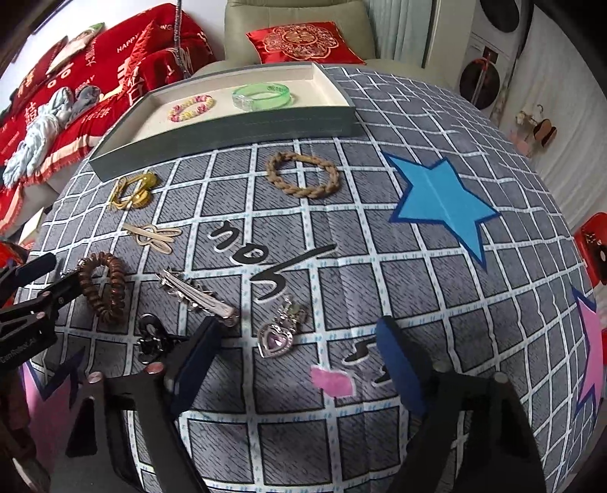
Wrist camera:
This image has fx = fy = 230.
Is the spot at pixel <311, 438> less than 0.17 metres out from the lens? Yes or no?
yes
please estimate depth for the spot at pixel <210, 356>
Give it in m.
I'd say 0.094 metres.
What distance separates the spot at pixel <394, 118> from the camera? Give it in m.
0.238 metres or so.
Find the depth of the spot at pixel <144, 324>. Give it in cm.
Maybe 9.7 centimetres.
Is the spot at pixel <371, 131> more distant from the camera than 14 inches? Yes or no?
no
